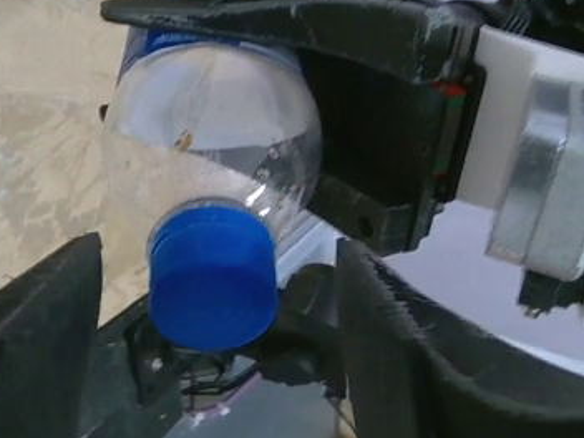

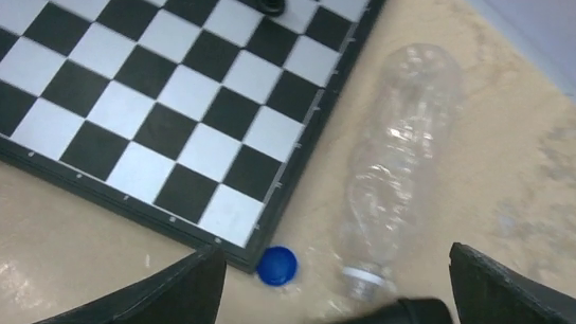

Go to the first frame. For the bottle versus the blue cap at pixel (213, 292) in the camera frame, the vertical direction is up.
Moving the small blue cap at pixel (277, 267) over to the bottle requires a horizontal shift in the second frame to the right.
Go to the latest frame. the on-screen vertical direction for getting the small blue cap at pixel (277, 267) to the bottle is up
